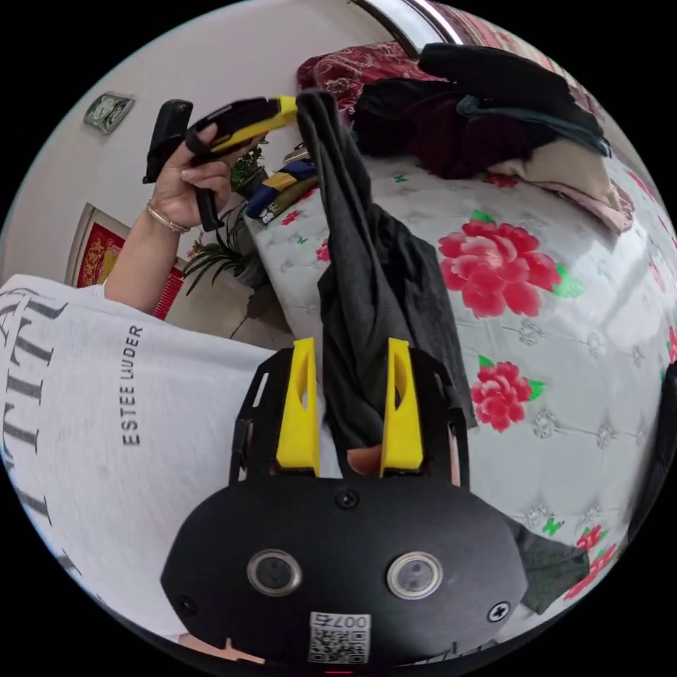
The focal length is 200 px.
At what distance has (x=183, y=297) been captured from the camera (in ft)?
5.383

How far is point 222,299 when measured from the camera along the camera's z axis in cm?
187.5

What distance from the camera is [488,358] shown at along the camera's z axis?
0.228m

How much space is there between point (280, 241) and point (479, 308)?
0.678m

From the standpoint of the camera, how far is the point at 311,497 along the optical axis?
1.74 inches

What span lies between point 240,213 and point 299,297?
1349mm

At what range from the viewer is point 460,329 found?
10.27 inches

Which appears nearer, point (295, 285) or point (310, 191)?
point (295, 285)

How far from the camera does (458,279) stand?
0.287 m

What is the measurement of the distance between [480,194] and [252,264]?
1.574 metres

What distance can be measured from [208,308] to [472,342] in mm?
2318

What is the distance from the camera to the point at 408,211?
1.321 feet

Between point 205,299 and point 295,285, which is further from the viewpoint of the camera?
point 205,299

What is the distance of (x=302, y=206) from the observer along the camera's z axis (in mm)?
700

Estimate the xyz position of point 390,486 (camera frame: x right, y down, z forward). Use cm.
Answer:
(1.4, 3.9, 4.6)

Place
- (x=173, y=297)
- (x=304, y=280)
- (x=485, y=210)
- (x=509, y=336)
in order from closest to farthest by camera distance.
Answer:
(x=509, y=336), (x=485, y=210), (x=304, y=280), (x=173, y=297)

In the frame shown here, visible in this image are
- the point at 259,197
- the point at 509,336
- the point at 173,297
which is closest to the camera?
the point at 509,336

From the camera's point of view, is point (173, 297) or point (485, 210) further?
point (173, 297)

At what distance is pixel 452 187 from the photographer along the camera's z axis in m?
0.368

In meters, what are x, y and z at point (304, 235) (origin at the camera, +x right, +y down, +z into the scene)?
(-0.117, -0.365, 0.593)

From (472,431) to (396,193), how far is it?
0.596 metres

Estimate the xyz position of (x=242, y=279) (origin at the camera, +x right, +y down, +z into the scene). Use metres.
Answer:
(-0.834, -0.560, 1.523)

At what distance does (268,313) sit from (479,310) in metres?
1.502
